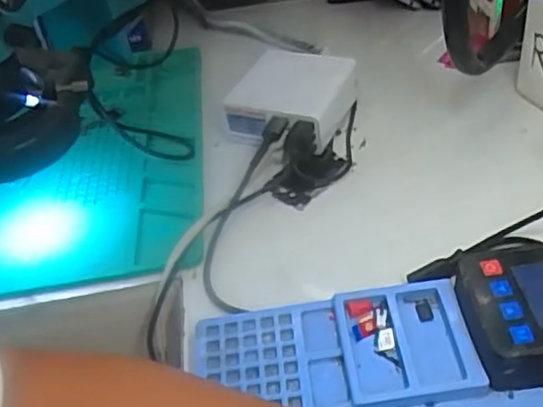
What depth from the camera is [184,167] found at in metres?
0.515

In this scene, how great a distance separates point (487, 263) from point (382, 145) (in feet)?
0.613

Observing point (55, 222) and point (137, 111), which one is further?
point (137, 111)

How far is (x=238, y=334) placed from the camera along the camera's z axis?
373 millimetres

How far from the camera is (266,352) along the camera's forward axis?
0.363 meters

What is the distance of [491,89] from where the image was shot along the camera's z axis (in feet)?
1.785

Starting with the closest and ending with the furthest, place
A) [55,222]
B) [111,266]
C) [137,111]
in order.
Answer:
[111,266] → [55,222] → [137,111]

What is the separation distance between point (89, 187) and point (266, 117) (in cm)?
15.0

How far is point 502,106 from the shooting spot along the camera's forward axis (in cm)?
52.2

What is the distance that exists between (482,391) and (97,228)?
0.941ft

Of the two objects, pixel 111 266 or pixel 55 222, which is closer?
pixel 111 266

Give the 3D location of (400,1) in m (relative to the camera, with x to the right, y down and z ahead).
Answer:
(0.135, -0.212, 0.659)

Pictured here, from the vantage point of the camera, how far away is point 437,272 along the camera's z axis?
0.381 m

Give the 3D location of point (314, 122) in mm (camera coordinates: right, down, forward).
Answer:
(33, -61, 479)

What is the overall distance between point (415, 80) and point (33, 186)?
0.346 m

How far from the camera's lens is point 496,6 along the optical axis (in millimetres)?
534

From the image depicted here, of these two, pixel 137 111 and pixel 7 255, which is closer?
pixel 7 255

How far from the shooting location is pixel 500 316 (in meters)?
0.327

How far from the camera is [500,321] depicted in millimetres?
324

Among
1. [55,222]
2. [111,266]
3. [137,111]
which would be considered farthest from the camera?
[137,111]

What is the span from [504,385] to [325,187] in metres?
0.199

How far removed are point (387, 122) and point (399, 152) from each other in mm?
41

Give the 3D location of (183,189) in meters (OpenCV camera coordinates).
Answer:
(-0.068, -0.011, 0.501)
